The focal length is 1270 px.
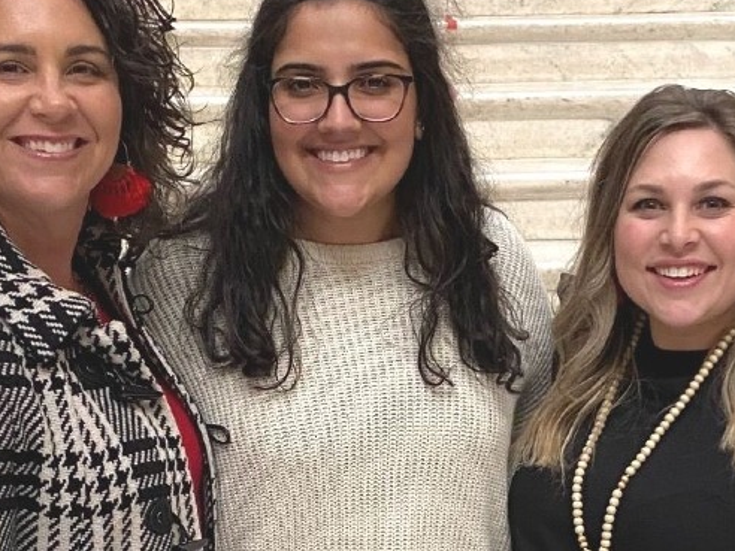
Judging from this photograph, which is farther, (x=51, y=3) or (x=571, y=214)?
(x=571, y=214)

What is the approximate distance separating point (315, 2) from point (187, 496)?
63cm

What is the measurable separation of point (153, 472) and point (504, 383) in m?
0.54

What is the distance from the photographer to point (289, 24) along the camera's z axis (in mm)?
1584

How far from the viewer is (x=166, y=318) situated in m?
1.65

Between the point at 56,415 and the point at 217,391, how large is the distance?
14.1 inches

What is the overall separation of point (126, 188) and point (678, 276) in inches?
26.8

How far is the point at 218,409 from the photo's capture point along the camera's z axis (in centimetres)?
157

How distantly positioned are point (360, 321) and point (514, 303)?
0.25 metres

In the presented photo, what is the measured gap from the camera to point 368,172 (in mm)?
1588

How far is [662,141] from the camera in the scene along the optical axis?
5.16ft

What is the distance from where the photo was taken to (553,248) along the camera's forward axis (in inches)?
132

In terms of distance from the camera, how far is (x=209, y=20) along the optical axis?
407cm

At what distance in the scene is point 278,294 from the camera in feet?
5.37

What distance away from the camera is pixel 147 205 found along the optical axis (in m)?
1.60

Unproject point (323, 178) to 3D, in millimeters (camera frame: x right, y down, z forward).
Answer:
(-55, -122, 1585)

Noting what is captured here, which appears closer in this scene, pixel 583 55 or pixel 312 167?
pixel 312 167

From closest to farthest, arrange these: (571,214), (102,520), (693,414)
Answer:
(102,520), (693,414), (571,214)

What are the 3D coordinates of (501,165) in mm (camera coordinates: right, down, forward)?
(381, -316, 3621)

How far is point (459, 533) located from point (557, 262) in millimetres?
1668

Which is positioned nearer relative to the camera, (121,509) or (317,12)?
(121,509)

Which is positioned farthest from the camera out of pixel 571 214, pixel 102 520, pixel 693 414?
pixel 571 214

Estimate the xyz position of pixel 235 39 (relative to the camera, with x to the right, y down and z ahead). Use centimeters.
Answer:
(-40, -72, 386)
